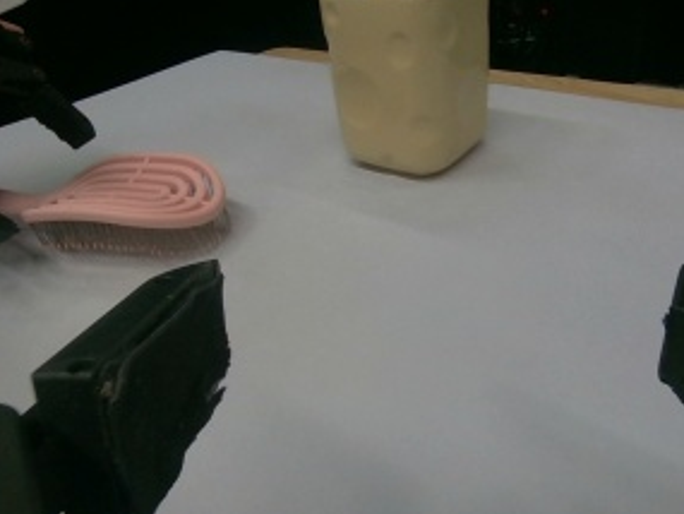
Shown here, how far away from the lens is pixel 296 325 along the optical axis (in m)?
0.239

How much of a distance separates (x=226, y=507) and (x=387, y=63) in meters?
0.235

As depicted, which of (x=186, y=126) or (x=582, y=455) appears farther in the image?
(x=186, y=126)

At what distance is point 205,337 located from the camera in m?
0.085

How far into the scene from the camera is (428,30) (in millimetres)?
279

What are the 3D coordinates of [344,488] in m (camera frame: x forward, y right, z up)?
(0.171, 0.001, -0.076)

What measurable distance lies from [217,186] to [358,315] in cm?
12.3

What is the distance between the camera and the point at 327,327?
0.235 meters

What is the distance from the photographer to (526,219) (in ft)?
0.911

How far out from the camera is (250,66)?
2.062ft

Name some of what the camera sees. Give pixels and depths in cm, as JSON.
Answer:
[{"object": "brush", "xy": [128, 200], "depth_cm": 30.2}, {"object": "cup", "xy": [406, 68], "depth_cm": 29.0}]

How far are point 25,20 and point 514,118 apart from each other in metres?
1.079

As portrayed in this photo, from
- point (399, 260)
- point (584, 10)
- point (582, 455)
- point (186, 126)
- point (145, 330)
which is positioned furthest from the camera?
point (584, 10)

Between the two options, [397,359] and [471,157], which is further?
[471,157]

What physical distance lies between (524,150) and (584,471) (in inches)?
9.38

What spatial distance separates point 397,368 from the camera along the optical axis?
20.8cm

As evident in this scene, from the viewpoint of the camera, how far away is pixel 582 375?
7.44 inches

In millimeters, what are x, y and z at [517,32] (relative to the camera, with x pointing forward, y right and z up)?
(1757, 606, 777)
